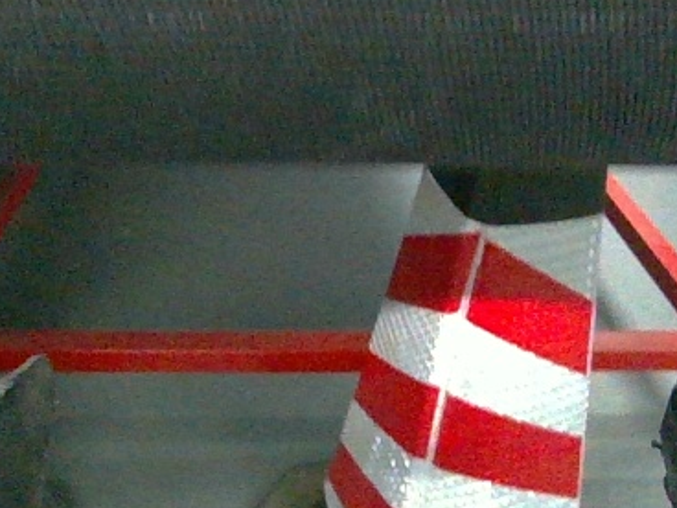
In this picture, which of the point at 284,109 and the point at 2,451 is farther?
the point at 284,109

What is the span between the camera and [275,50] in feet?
0.402

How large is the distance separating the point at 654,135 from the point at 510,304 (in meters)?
0.412

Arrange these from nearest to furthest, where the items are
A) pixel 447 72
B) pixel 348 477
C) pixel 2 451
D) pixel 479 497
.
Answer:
pixel 2 451 → pixel 447 72 → pixel 479 497 → pixel 348 477

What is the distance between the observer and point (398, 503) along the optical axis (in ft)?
2.040

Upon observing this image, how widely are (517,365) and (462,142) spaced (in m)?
0.455

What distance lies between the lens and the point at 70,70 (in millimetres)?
123

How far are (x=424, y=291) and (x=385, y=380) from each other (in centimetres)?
11.1

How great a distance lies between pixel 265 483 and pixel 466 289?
1.692 feet

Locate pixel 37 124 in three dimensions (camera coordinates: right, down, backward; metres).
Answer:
(-0.055, -0.024, -0.131)

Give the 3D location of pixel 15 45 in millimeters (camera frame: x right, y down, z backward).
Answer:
(-53, -35, -119)

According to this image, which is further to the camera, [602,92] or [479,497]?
[479,497]

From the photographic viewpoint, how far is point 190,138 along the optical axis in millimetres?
138

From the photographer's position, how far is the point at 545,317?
21.82 inches

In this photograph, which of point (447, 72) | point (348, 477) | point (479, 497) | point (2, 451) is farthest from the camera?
point (348, 477)

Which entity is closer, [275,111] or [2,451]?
[2,451]

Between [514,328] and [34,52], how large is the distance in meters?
0.474

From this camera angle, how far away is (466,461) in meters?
0.594

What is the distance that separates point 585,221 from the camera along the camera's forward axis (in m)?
0.529

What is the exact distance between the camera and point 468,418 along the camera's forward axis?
1.889 ft

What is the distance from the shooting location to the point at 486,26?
12.1 cm

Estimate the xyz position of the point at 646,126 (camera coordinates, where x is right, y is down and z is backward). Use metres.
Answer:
(0.055, -0.023, -0.136)

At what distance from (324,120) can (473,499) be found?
1.777ft
